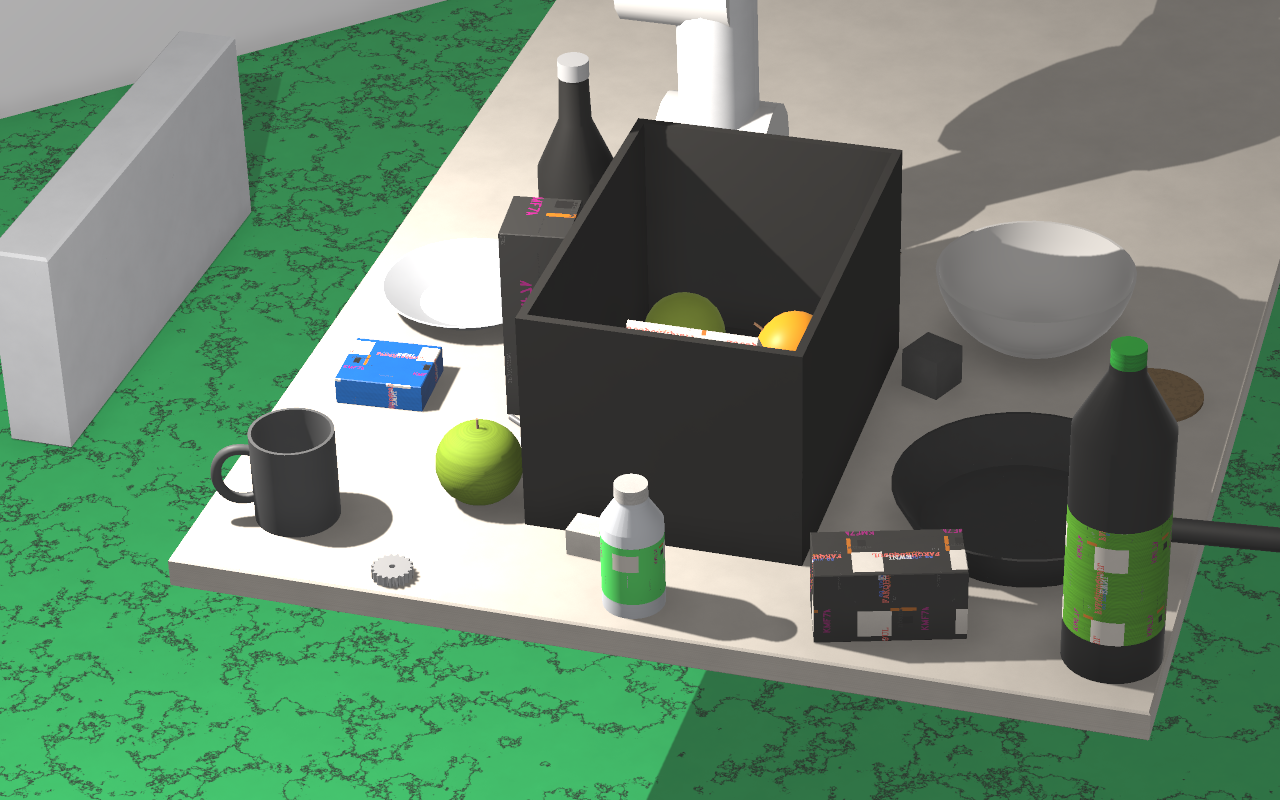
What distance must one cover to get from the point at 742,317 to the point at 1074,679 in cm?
63.4

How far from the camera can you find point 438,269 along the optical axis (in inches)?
145.02

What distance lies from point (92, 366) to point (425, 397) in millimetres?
1484

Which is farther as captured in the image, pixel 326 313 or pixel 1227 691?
pixel 326 313

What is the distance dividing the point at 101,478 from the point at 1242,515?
148.2 cm

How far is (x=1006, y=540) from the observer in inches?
128.71

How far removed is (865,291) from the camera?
335.7 cm

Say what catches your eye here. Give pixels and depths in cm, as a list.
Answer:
- mug [288,472]: 326.7 cm

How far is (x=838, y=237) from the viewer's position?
3498 mm

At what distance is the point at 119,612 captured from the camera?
4.527m

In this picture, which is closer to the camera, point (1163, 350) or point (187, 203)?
point (1163, 350)

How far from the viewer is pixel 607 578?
3.179 metres

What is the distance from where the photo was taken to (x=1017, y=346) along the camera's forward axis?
348.2 cm

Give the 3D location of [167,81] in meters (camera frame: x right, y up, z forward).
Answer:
(-0.660, 0.445, 5.089)

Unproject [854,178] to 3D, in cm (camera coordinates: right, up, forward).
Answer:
(20.4, 21.0, 345.8)

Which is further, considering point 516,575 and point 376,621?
point 376,621

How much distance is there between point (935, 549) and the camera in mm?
3144

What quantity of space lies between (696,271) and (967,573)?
1.882 ft
